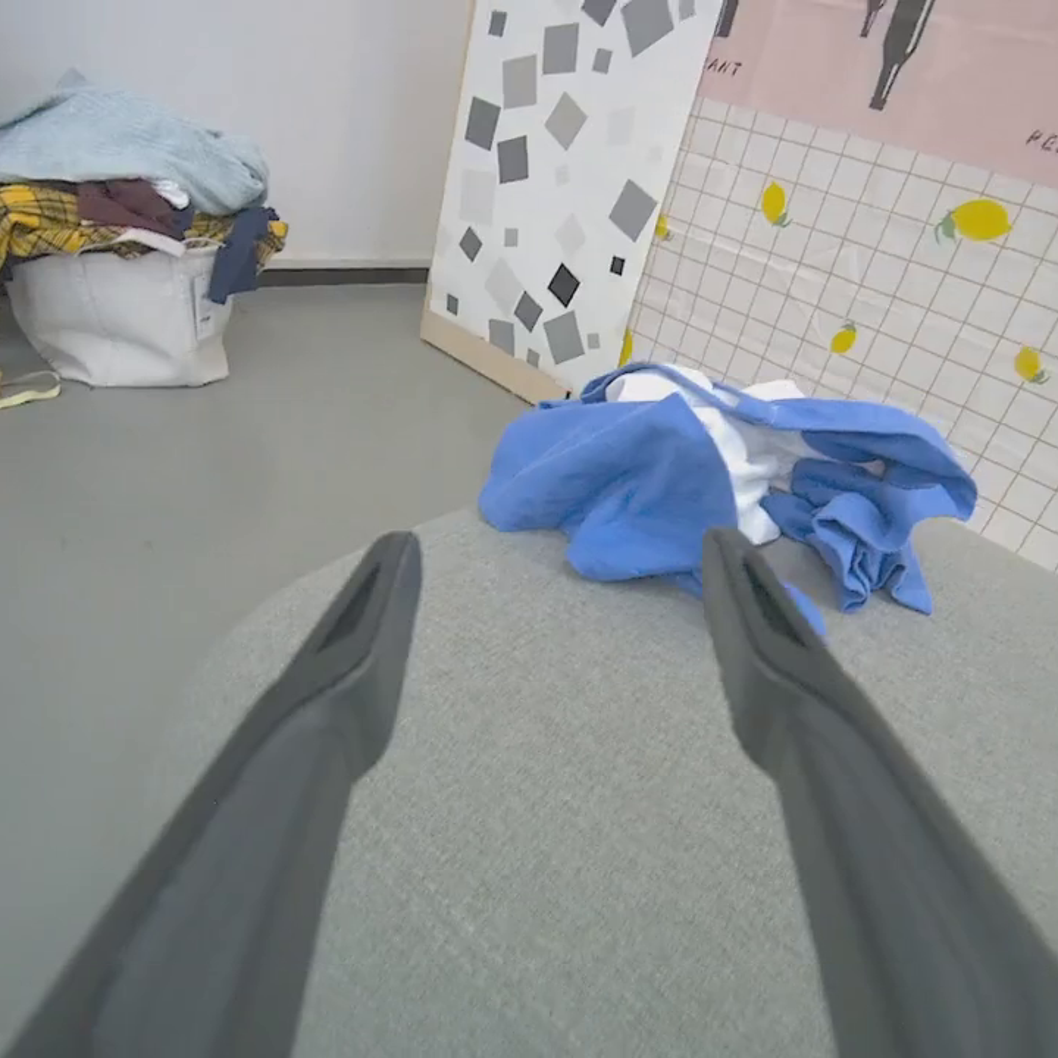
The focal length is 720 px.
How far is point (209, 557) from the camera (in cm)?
90.3
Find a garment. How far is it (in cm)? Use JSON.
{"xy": [18, 225], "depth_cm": 95.5}
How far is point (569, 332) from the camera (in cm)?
135.9
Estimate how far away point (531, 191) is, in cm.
133.5
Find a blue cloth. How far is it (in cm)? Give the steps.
Location: (606, 475)
Opposite edges: (496, 449), (916, 522)
Size in the image = √((916 − 496)² + (522 − 449)²) = 426 px
Actual size ≈ 24.1 cm
Distance = focal length × actual size / size in the image = 720 × 24.1 / 426 = 40.7 cm
